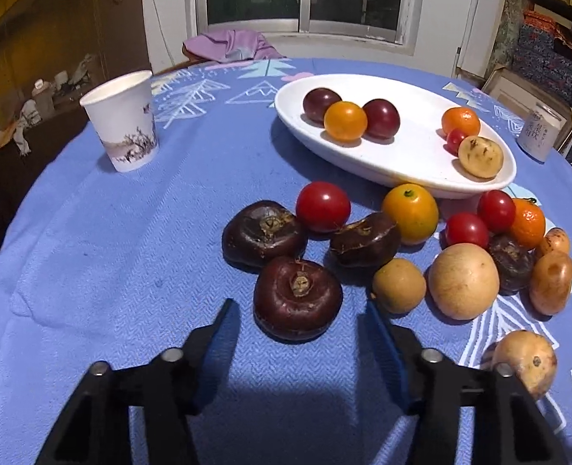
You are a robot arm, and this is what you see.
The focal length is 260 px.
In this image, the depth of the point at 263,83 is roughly 14.4 inches.
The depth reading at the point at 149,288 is 5.4 inches.
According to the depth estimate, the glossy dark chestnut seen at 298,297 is 4.5 inches from the camera.
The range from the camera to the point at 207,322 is 4.9 inches.
